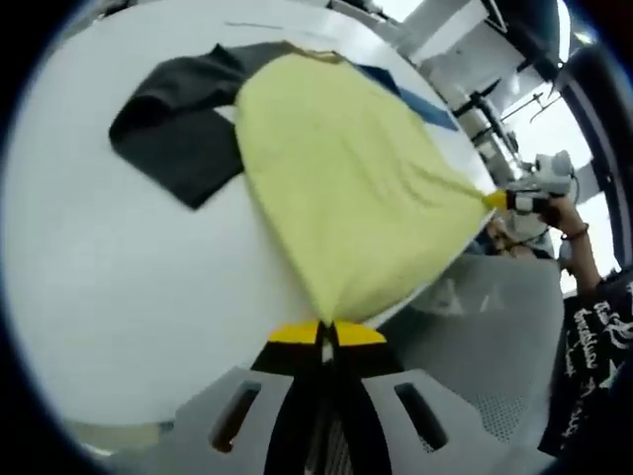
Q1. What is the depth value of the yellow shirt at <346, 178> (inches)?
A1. Approximately 7.8 inches

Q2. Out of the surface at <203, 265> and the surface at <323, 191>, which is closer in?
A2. The surface at <203, 265>

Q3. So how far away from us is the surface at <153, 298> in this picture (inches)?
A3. Approximately 3.8 inches

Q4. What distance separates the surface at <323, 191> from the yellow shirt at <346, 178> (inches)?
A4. Approximately 1.3 inches

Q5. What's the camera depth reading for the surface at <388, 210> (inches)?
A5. Approximately 8.1 inches

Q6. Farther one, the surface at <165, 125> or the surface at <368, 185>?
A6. The surface at <368, 185>

